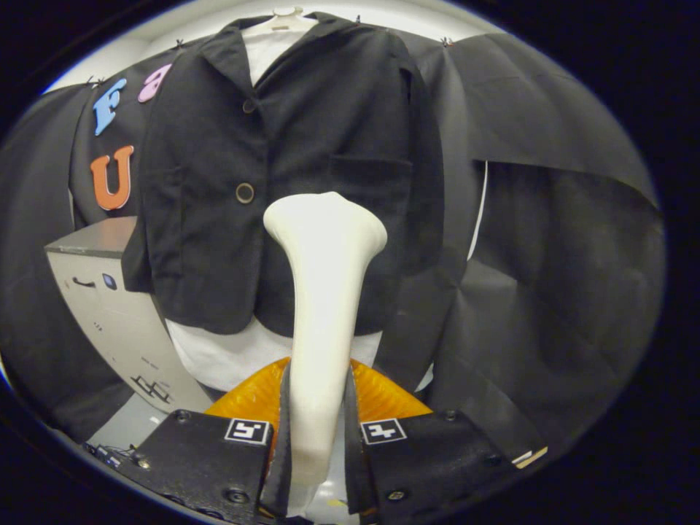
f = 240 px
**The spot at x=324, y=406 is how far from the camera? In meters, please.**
Depth: 0.098 m.

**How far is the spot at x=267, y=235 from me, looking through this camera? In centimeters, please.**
Around 23.5 cm.

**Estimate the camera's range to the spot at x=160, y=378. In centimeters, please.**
That's 40.4 cm.

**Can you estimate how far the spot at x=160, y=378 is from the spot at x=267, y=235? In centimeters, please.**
roughly 61.2 cm

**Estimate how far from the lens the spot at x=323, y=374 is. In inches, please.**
The camera is 4.2 in from the spot at x=323, y=374.

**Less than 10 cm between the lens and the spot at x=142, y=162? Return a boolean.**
false

